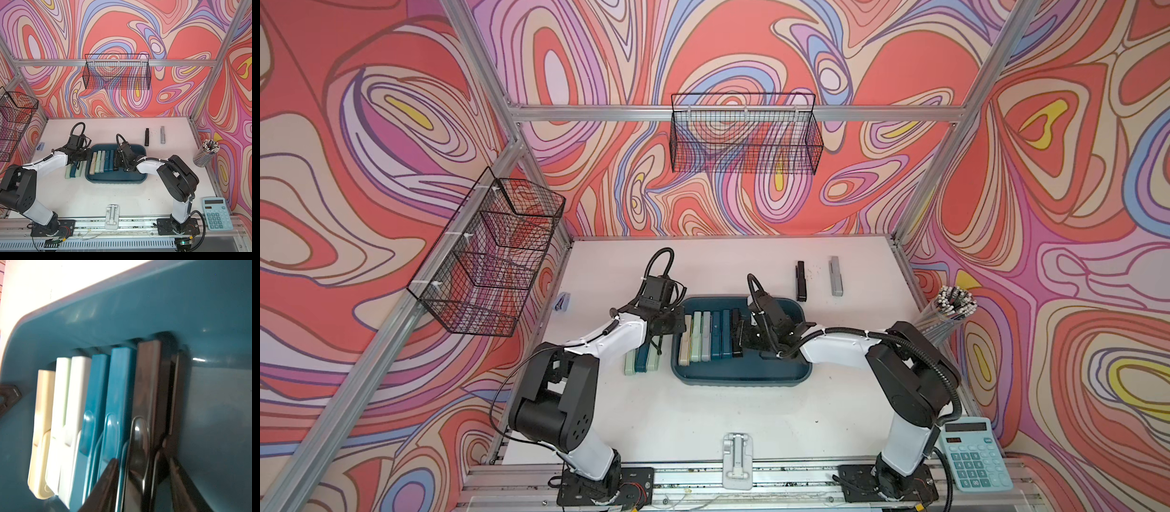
**Question:** Determine whether the black pliers at pixel (147,395) is within 7 centimetres of the end-effector fingertips. Return a boolean.
**Answer:** true

